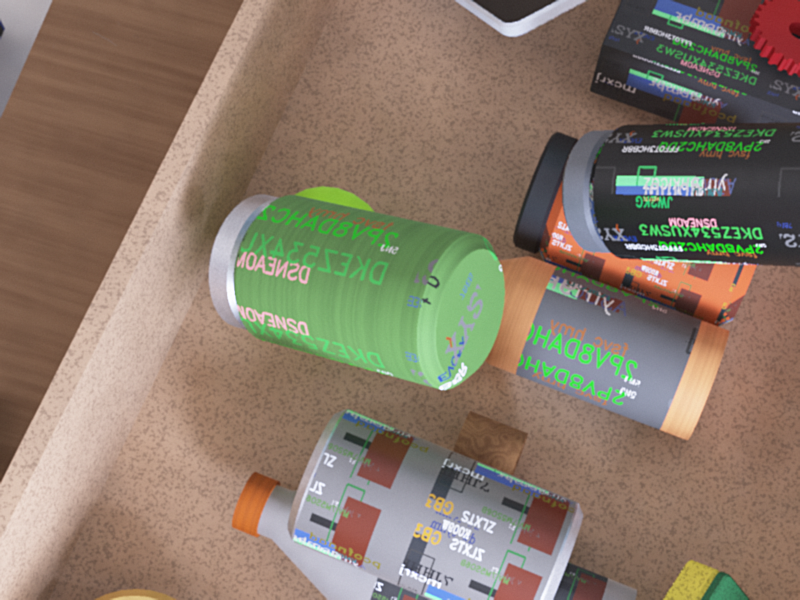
the cylinder at (491, 442) distance from lens: 0.815 m
the jar at (359, 287) z distance from camera: 0.711 m
point (193, 439) range from camera: 0.847 m
line length point (88, 598) to the bottle at (606, 346): 0.293 m
point (143, 588) z distance from camera: 0.820 m
the bottle at (606, 346) distance from viewpoint: 0.801 m
